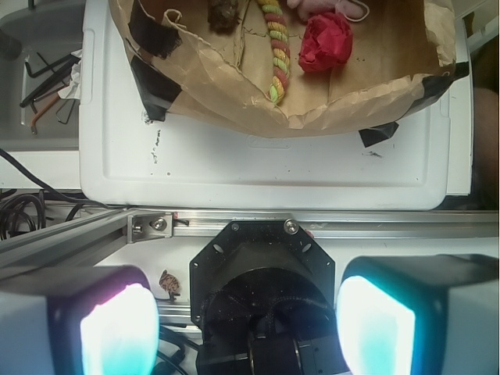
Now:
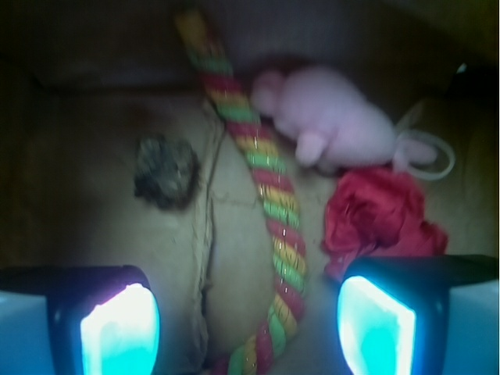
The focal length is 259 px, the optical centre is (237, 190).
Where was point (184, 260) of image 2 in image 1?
[229, 58]
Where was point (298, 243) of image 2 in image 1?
[286, 48]
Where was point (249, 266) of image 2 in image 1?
[261, 64]
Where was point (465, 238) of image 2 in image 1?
[380, 60]
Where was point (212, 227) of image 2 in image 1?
[243, 43]
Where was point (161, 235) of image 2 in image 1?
[217, 46]
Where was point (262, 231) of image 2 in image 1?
[268, 47]
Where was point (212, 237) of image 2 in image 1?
[243, 49]
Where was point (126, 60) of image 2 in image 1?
out of view
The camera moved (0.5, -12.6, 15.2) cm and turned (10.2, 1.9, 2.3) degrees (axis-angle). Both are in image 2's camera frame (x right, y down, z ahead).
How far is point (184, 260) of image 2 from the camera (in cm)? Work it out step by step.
Same point in image 1: (229, 58)
Lens distortion: small
Corrected for the turn = (229, 58) rotated by (-10.2, -1.9, -2.3) degrees = (217, 112)
Disparity in y = 112 - 260 = -148 px
Pixels from centre = 112 - 190 = -78 px
Depth = (focal length · move down - pixels from centre · move ahead) / disparity = (259 · (-12.6) - (-78) · 15.2) / (-148) = (-3263.4 - (-1185.6)) / (-148) = -2077.8 / (-148) = 14.0 cm
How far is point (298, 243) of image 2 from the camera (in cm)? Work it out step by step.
Same point in image 1: (286, 48)
Lens distortion: small
Corrected for the turn = (286, 48) rotated by (-10.2, -1.9, -2.3) degrees = (269, 102)
Disparity in y = 102 - 243 = -141 px
Pixels from centre = 102 - 190 = -88 px
Depth = (focal length · move down - pixels from centre · move ahead) / disparity = (259 · (-12.6) - (-88) · 15.2) / (-141) = (-3263.4 - (-1337.6)) / (-141) = -1925.8 / (-141) = 13.7 cm
